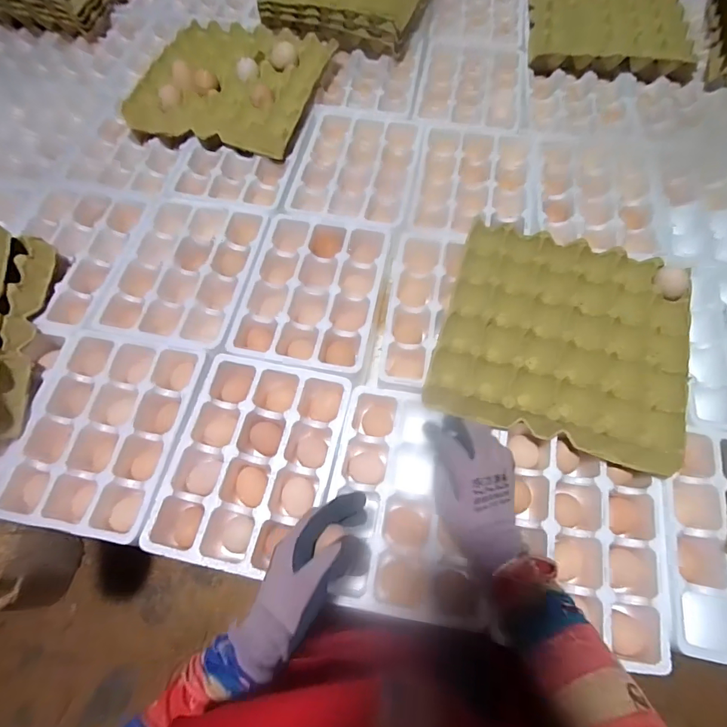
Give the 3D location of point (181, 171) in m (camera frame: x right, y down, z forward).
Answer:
(-0.291, -0.309, 0.715)

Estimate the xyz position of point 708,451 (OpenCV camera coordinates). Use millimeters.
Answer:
(402, 103, 482)

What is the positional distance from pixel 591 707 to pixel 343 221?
61.7cm

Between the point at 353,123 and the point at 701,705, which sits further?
the point at 701,705

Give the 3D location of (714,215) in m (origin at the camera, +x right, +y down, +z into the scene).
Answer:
(0.525, -0.221, 0.628)

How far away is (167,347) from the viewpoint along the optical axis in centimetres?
57.7

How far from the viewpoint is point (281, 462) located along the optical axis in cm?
50.2

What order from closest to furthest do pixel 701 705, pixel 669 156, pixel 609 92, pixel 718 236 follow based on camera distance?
pixel 718 236 → pixel 669 156 → pixel 609 92 → pixel 701 705

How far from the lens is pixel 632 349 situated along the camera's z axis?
1.645ft

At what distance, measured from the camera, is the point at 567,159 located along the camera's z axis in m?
0.687

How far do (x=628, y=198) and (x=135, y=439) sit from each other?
77.7cm

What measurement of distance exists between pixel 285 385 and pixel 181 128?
49.8cm

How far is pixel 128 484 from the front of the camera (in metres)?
0.499

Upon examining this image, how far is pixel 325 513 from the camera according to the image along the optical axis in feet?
1.281

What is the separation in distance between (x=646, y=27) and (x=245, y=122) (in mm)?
729

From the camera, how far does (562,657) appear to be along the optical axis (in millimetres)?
329

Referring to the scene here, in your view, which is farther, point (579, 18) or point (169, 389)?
point (579, 18)

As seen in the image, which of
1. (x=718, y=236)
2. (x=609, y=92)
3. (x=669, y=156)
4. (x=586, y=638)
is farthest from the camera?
(x=609, y=92)

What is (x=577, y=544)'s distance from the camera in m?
0.503

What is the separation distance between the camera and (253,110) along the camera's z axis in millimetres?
712

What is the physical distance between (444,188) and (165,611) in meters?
1.266

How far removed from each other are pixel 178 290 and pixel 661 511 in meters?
0.677
